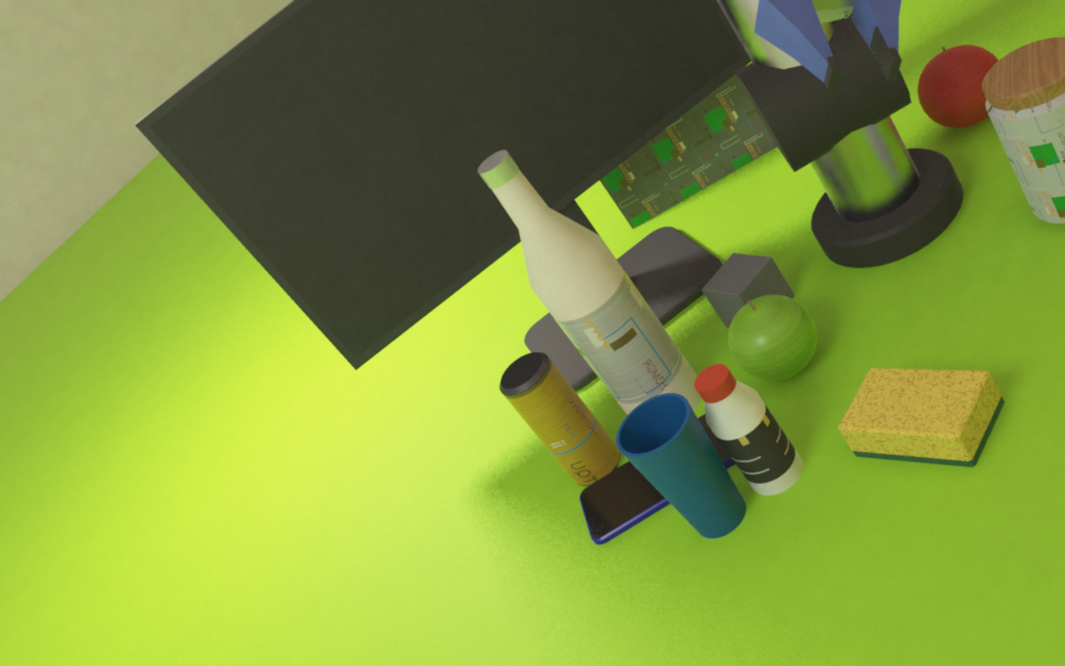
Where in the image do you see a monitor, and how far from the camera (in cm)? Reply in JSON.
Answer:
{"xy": [405, 134], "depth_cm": 112.1}

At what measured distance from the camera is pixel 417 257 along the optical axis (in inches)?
46.11

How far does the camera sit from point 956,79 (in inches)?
43.13

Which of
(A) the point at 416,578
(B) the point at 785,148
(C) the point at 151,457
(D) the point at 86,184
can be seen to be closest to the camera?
(B) the point at 785,148

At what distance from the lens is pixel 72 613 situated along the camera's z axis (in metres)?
1.495

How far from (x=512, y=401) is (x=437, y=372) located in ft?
1.345

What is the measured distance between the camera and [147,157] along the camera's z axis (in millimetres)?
3520

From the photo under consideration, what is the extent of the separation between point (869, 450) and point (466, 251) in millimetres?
481

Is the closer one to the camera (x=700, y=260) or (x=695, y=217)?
(x=700, y=260)

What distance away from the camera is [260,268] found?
6.935 feet

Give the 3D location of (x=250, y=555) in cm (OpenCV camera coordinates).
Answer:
(-33.2, 26.2, 133.9)

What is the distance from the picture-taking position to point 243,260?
7.252 feet

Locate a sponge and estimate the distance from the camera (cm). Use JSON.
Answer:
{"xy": [923, 415], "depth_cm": 84.0}

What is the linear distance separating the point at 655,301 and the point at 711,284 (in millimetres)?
128

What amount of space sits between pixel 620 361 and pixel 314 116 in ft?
1.233

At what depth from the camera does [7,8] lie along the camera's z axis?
3.255m

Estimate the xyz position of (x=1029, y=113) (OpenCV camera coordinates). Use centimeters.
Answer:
(39.0, -17.2, 89.2)

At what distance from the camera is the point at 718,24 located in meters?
1.174
